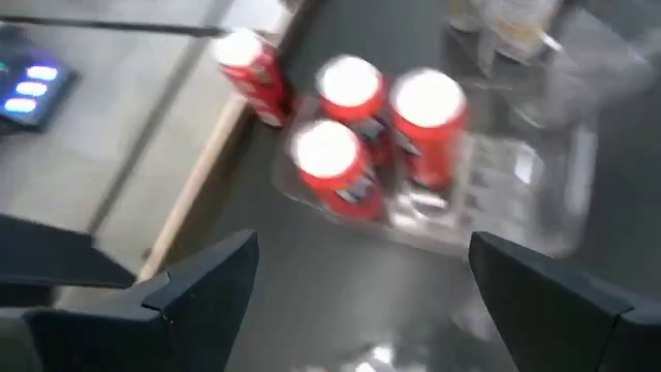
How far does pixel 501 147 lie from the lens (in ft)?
1.267

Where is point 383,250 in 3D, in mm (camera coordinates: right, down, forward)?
(57, 69, 377)

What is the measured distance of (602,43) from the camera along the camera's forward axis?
401mm

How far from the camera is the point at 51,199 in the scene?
1.746 meters

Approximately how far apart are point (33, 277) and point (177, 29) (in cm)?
160.8

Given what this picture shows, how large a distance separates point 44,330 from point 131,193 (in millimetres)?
1831

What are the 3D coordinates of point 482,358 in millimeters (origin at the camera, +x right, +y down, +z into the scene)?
(140, 159, 311)

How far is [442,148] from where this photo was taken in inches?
11.77

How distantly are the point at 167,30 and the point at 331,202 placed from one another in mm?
2220

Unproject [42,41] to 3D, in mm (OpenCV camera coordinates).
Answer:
(-2080, -1052, 2370)

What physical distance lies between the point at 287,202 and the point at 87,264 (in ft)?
3.863

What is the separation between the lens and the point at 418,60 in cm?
46.8

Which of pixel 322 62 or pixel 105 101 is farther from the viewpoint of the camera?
pixel 105 101

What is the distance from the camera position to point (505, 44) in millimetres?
410

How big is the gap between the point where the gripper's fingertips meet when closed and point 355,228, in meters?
0.286

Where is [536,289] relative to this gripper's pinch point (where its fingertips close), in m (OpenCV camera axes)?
(0.036, 0.004, -0.034)

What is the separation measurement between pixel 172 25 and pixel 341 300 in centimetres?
222.2

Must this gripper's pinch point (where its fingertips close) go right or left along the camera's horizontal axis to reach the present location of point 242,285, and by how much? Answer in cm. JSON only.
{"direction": "left", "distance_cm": 3.5}

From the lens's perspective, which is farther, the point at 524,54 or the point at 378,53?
the point at 378,53

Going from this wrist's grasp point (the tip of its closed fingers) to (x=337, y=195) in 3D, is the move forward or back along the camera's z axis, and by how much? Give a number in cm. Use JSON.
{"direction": "forward", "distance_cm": 19.7}

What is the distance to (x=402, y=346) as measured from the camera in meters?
0.333

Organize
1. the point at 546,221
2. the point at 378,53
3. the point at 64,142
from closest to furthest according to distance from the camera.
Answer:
the point at 546,221 → the point at 378,53 → the point at 64,142

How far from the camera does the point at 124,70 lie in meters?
1.992

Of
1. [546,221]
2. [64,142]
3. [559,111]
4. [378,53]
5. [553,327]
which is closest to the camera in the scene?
[553,327]

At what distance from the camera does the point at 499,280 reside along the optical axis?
89 millimetres

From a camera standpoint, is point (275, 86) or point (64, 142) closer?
point (275, 86)

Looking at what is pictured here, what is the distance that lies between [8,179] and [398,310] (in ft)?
8.191
